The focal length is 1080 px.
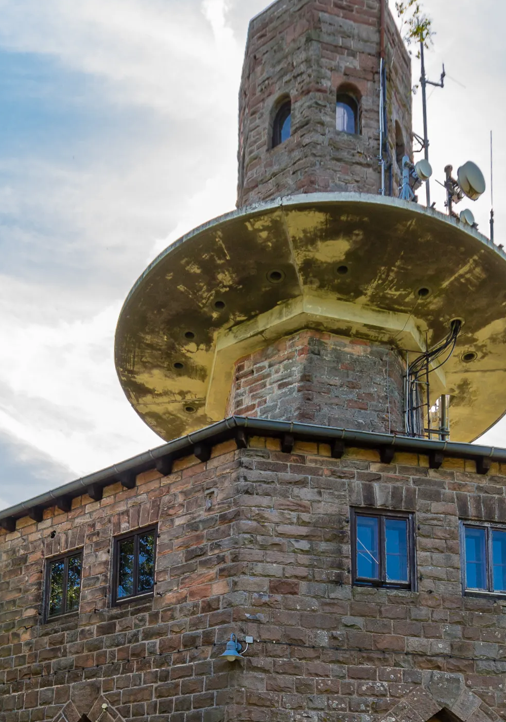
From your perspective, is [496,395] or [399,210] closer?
[399,210]

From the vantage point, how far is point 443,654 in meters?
12.4

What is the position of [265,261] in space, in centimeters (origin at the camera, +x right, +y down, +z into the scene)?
(19, -145, 1582)

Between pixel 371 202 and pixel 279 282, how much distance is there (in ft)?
7.18

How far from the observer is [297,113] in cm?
1779

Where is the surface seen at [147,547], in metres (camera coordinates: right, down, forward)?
(-1.32, 2.36, 13.76)

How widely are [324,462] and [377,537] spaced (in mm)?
1096

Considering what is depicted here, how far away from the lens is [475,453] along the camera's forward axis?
520 inches

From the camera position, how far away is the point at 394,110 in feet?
60.8

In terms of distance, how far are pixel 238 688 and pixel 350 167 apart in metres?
8.75

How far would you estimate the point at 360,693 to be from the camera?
12.0 meters

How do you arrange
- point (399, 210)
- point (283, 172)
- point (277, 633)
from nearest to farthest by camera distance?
1. point (277, 633)
2. point (399, 210)
3. point (283, 172)

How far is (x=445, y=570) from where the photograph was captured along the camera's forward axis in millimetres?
12789

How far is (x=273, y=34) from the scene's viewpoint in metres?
19.0

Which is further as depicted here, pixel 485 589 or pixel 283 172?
pixel 283 172

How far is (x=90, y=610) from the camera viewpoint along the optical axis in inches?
558

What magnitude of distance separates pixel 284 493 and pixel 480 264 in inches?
204

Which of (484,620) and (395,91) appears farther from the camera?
(395,91)

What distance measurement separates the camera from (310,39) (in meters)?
18.1

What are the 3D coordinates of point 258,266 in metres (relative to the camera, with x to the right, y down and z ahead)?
(0.08, -1.39, 15.94)

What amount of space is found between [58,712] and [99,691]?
2.96 feet

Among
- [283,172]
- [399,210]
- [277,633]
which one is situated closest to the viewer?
[277,633]

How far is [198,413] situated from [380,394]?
5093 mm
